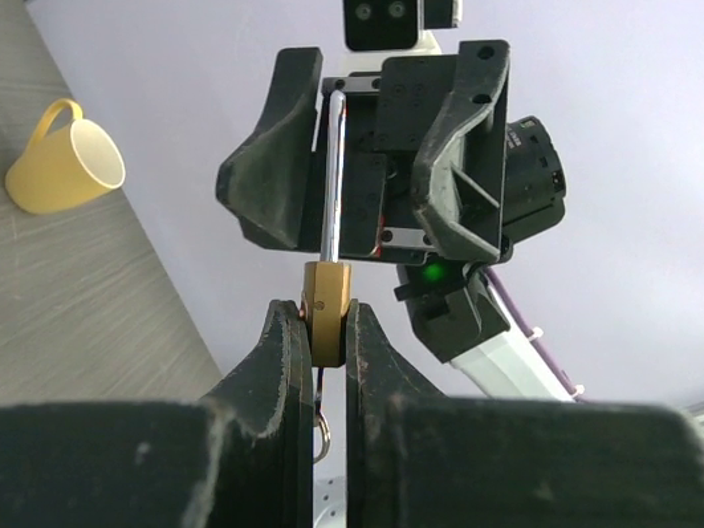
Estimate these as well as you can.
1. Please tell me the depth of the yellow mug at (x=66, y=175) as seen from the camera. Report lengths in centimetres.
52.7 centimetres
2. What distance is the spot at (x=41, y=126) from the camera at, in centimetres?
56.5 centimetres
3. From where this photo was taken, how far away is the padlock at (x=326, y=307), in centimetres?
13.1 centimetres
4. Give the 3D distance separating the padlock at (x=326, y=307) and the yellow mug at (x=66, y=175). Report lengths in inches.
19.8 inches
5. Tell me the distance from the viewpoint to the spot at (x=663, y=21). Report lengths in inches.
27.3 inches
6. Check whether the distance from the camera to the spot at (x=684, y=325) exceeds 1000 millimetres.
nope
